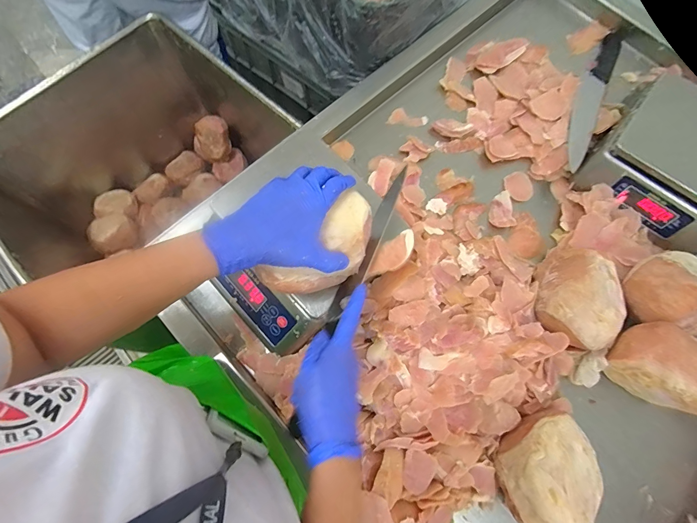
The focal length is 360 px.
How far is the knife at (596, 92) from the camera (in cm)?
67.6
